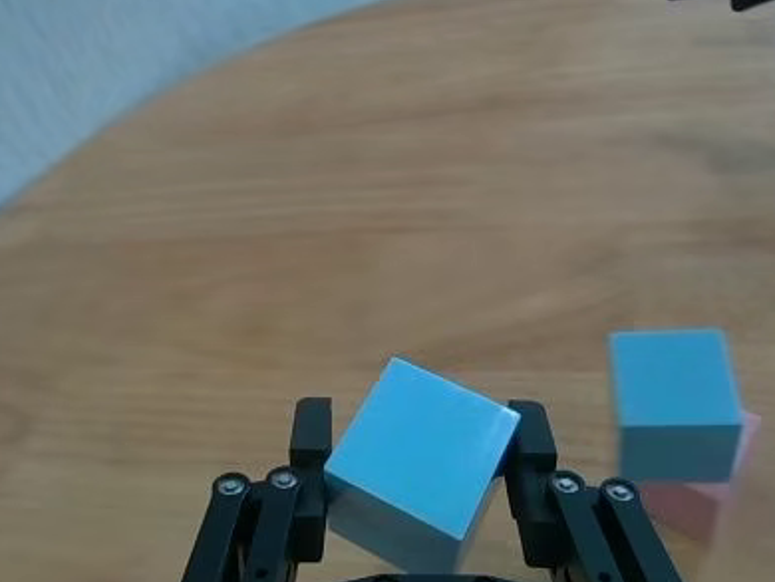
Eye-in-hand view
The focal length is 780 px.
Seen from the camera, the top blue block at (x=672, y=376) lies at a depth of 20 cm.
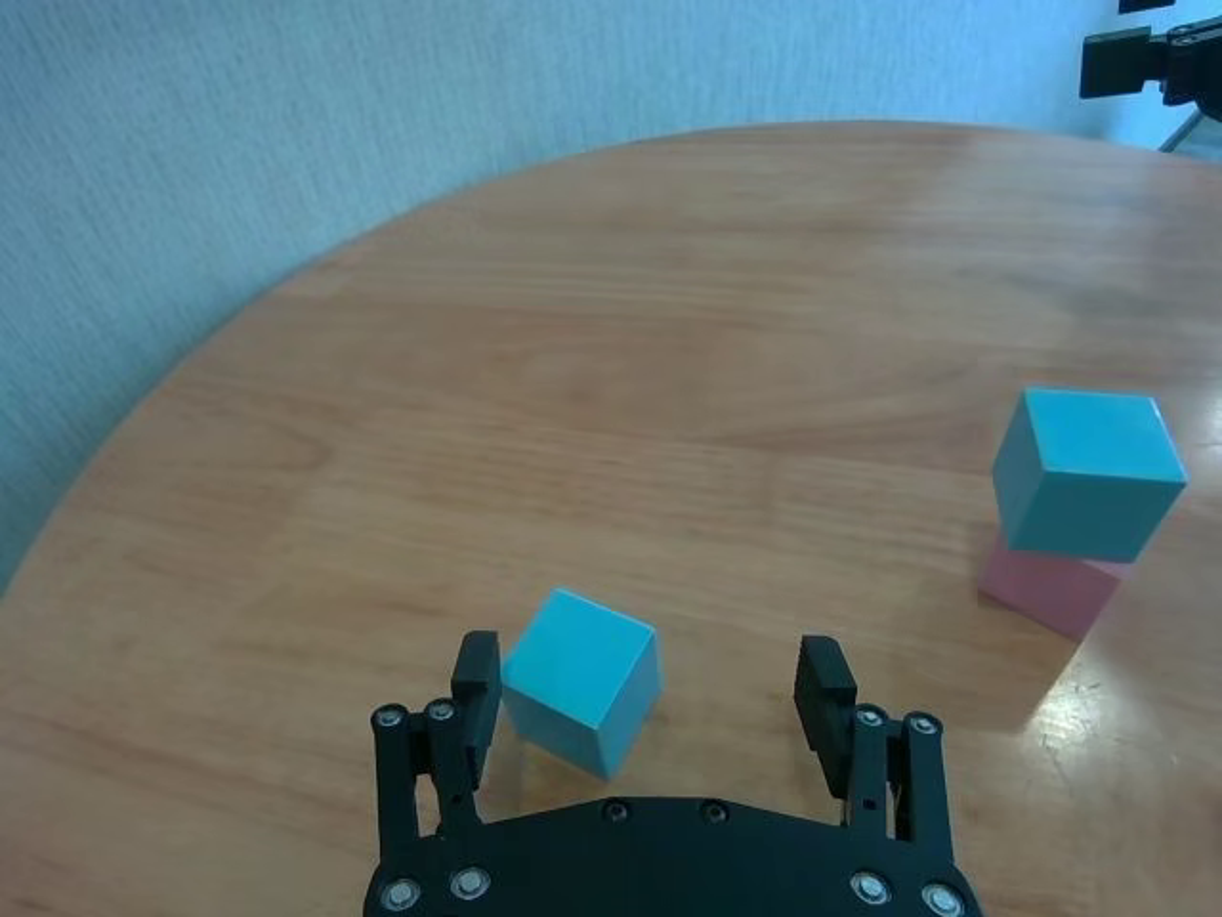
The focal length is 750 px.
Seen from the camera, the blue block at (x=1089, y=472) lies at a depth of 17 cm.
